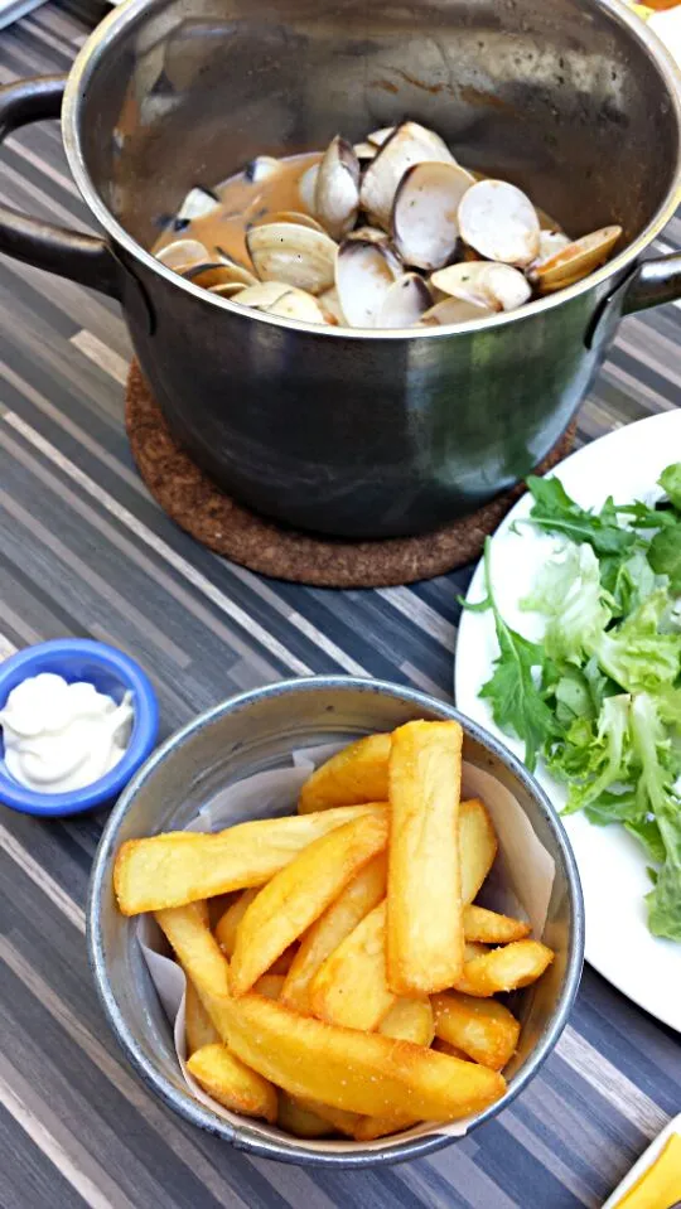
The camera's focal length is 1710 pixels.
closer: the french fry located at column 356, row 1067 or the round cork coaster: The french fry.
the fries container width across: 13.7 centimetres.
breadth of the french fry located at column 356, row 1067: 1.9 centimetres.
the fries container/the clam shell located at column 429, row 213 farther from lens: The clam shell.
